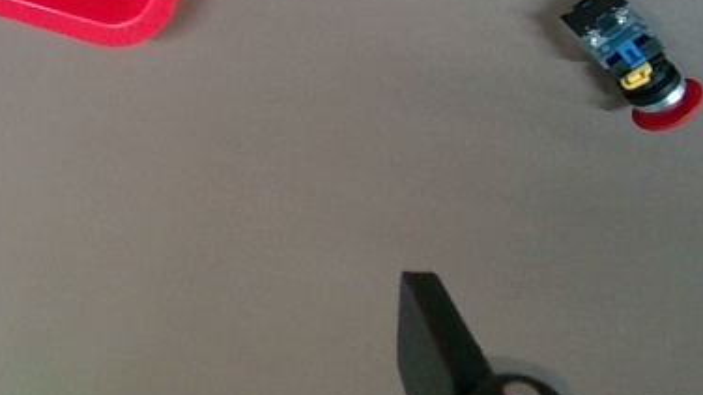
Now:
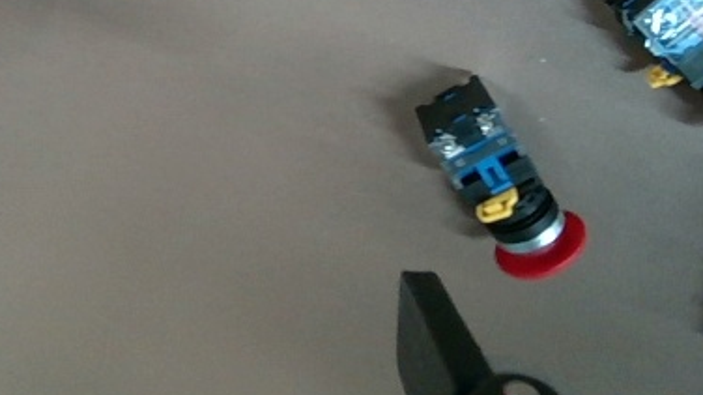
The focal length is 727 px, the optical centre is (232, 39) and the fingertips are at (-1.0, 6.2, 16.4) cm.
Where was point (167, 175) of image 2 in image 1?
[370, 95]
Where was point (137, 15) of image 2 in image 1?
out of view
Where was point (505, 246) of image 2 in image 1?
[641, 108]
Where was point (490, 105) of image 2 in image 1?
[623, 3]
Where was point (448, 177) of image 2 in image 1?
[594, 62]
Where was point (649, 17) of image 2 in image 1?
out of view
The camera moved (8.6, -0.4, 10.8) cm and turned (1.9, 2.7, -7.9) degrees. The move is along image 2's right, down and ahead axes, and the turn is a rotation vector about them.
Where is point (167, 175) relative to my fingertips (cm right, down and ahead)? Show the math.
Match in image 1: (370, 95)
Lens distortion: small
With the camera's turn undone = (370, 95) rotated by (-1.9, -2.7, 7.9) degrees = (325, 135)
Shift in x = 325 - 167 = 158 px
Pixels from centre = 325 - 232 = 93 px
Depth = (focal length × move right - pixels from centre × move ahead) / shift = (727 × 8.6 - 93 × 10.8) / 158 = (6252.2 - 1004.4) / 158 = 5247.8 / 158 = 33.2 cm
Right of the camera = (x - centre x) × depth / focal length = (167 - 232) × 33.2 / 727 = -3.0 cm
Down from the camera = (y - centre y) × depth / focal length = (175 - 39) × 33.2 / 727 = 6.2 cm
Offset = (right, down, depth) - fingertips = (-3.0, 6.2, 33.2) - (-1.0, 6.2, 16.4) = (-2.0, 0.0, 16.8) cm
Between the fingers? no
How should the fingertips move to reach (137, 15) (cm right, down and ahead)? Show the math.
Match in image 1: out of view, so can't triangulate
Depth by eye ≈ 30.5 cm
Right of the camera = (x - centre x) × depth / focal length = (137 - 232) × 30.5 / 727 = -4.0 cm
Down from the camera = (y - centre y) × depth / focal length = (15 - 39) × 30.5 / 727 = -1.0 cm
Offset = (right, down, depth) - fingertips = (-4.0, -1.0, 30.5) - (-1.0, 6.2, 16.4) = (-3.0, -7.2, 14.1) cm
Between the fingers? no
